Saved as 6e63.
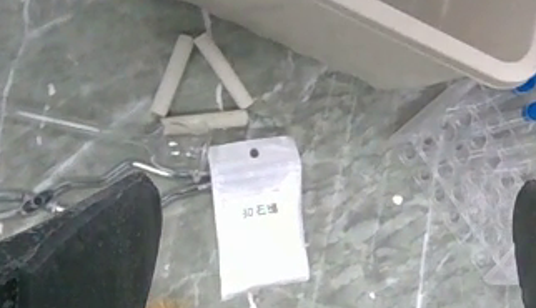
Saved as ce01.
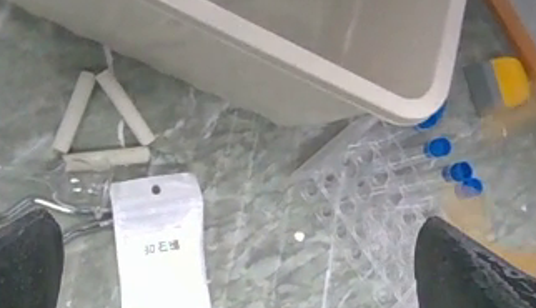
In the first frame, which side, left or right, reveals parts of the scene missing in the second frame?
left
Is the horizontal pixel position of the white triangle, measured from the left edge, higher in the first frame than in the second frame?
yes
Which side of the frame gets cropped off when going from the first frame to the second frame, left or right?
left
